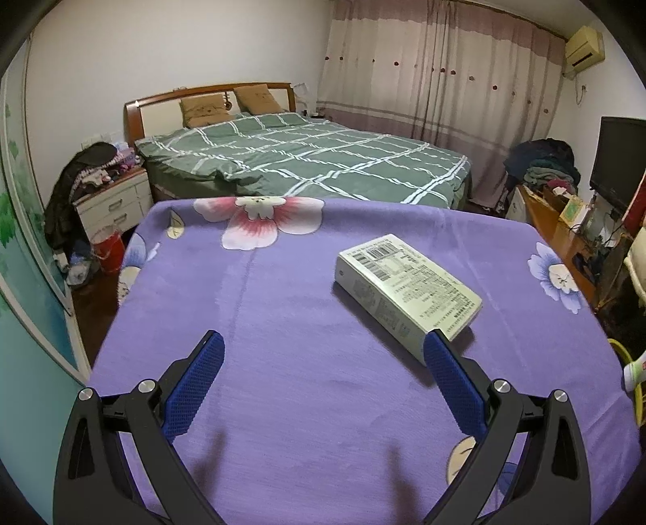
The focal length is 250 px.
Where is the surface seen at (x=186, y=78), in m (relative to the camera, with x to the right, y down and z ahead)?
(-1.152, -1.619, 1.444)

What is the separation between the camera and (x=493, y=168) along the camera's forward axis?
81.12 inches

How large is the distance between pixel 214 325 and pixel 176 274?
0.272ft

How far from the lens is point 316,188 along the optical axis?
81.3 cm

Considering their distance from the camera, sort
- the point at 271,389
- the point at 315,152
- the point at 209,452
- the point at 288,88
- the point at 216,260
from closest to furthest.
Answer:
the point at 209,452, the point at 271,389, the point at 216,260, the point at 315,152, the point at 288,88

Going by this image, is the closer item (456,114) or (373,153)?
(373,153)

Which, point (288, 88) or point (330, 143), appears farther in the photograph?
point (288, 88)

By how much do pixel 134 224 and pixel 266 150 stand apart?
107.9cm

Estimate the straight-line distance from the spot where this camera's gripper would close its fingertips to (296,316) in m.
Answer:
0.068

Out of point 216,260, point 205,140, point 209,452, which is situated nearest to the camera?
point 209,452

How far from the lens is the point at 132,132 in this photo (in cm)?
128.4

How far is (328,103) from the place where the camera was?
9.224 ft

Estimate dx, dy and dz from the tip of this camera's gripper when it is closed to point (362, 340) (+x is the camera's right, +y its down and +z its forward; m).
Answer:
(0.033, 0.022, 0.052)

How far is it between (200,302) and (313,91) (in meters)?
3.442

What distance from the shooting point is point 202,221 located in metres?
0.288

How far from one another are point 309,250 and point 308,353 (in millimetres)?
122

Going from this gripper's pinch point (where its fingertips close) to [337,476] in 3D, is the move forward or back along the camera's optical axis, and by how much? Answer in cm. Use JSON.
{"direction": "back", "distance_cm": 2.7}

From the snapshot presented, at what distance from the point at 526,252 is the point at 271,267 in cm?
36.9

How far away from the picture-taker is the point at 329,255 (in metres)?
0.260

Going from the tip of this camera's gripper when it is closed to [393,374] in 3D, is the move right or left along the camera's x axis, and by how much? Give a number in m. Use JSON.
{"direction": "right", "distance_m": 0.052}

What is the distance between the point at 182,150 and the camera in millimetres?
1290

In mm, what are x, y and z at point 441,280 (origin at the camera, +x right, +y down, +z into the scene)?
(103, 12, 194)

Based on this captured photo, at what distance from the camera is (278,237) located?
280mm

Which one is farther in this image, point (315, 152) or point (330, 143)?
point (330, 143)

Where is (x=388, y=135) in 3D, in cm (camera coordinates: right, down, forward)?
(61.6, -117.9, 196.6)

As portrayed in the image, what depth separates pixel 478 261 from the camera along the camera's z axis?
0.266 meters

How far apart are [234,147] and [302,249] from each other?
53.46 inches
